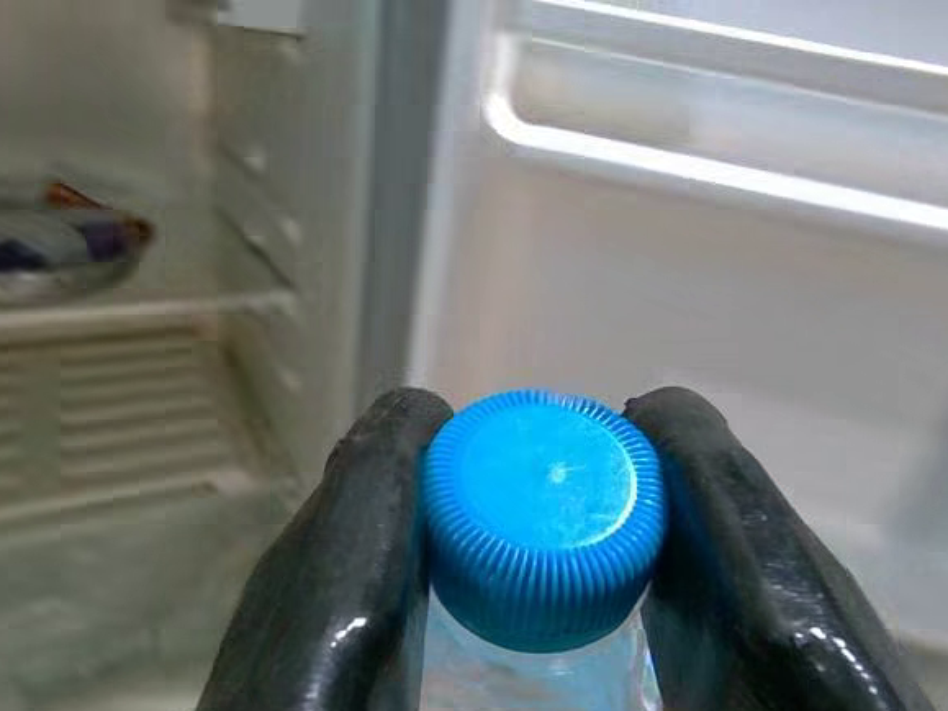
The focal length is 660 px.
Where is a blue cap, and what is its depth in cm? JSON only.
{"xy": [542, 484], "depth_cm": 7.7}
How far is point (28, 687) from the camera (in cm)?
56.7
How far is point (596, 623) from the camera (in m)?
0.074
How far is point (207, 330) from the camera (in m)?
0.720
